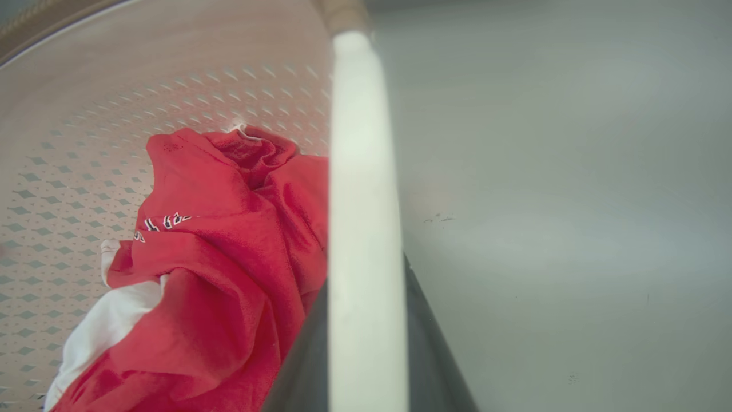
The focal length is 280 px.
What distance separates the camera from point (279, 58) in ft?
0.52

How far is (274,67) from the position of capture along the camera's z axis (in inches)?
6.45

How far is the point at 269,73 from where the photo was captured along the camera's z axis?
0.17 m

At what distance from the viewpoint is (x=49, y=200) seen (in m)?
0.19
